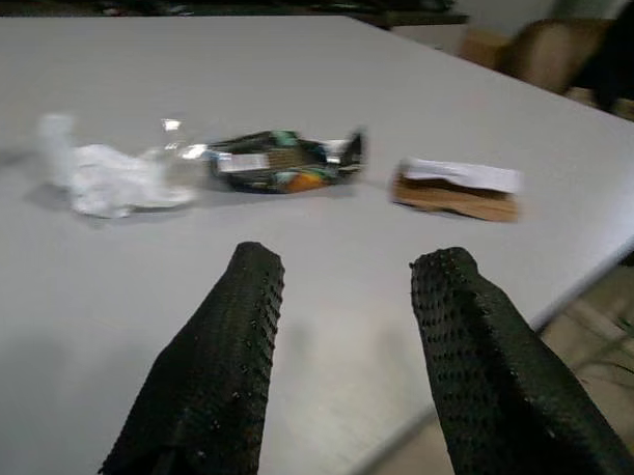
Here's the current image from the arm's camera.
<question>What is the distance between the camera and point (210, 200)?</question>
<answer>278 millimetres</answer>
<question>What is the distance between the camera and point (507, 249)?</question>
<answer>274 millimetres</answer>
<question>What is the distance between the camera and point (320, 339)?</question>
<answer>200 millimetres</answer>
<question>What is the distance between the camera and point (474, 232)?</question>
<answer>285 millimetres</answer>
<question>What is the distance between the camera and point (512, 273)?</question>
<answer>256 millimetres</answer>
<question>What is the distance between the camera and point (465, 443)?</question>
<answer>71 millimetres</answer>
